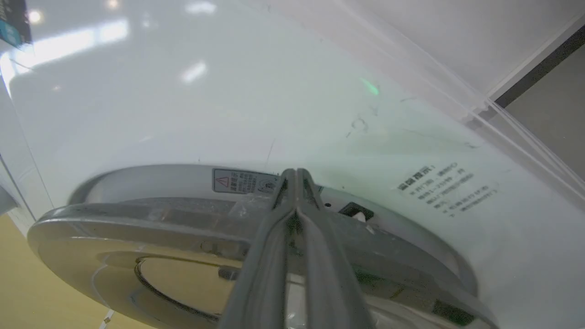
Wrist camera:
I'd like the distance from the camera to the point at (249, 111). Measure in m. Looks like 0.106 metres.
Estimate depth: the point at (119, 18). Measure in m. Approximately 0.087 metres.
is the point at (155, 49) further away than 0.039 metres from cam yes
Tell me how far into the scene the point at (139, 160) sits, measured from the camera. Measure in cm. It's about 14.1 centimetres away.
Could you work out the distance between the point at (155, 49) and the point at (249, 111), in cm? Around 4.6 centimetres.
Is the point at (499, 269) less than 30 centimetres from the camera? yes
